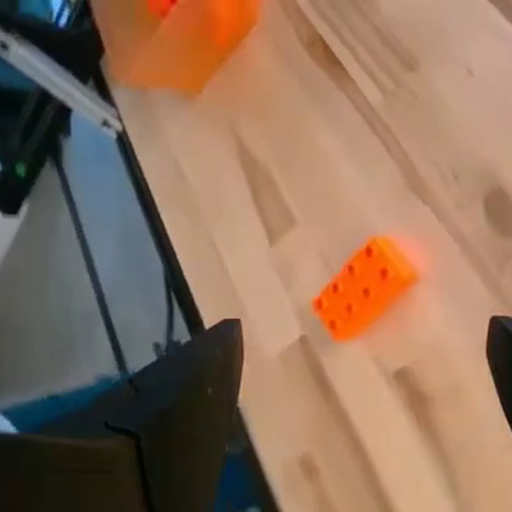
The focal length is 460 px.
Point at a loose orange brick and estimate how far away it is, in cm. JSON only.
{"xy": [363, 289], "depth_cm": 27.7}
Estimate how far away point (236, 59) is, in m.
0.386
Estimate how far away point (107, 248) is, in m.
2.095
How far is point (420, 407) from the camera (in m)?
0.272
